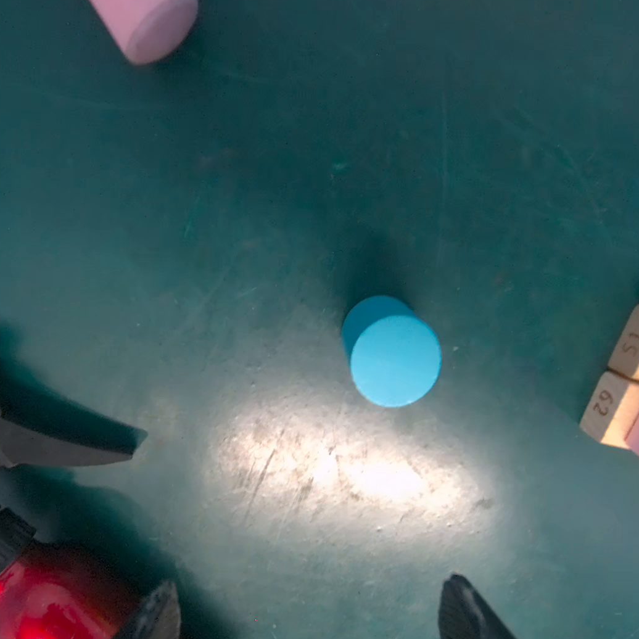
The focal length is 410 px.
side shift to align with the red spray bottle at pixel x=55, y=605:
left 98 mm
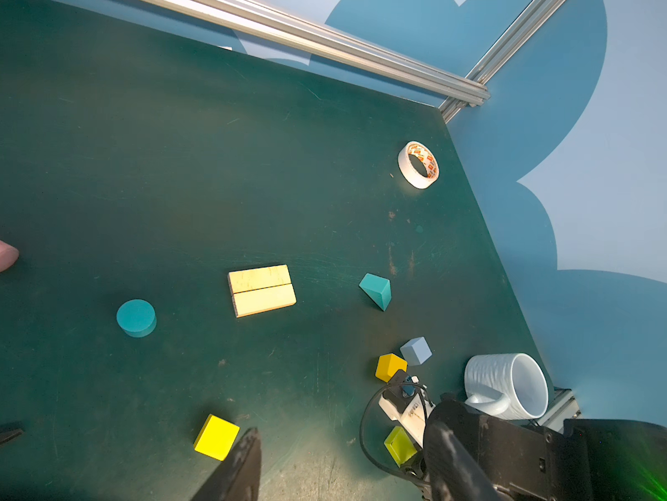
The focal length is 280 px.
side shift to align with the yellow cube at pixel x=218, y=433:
left 120 mm
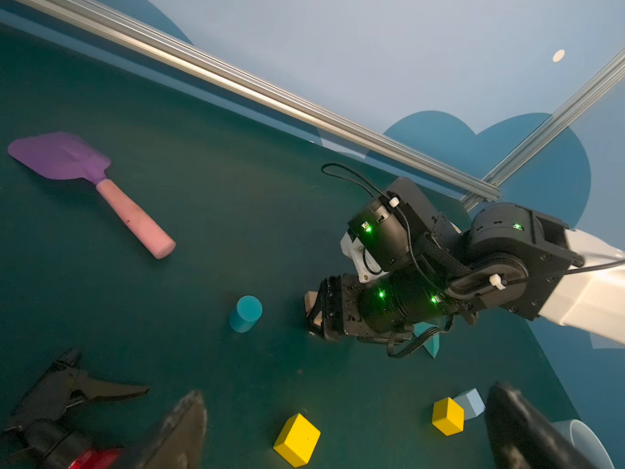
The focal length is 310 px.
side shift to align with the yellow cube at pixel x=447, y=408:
right 147 mm
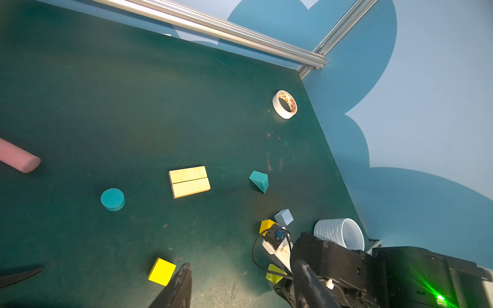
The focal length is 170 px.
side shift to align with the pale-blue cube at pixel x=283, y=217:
right 104 mm
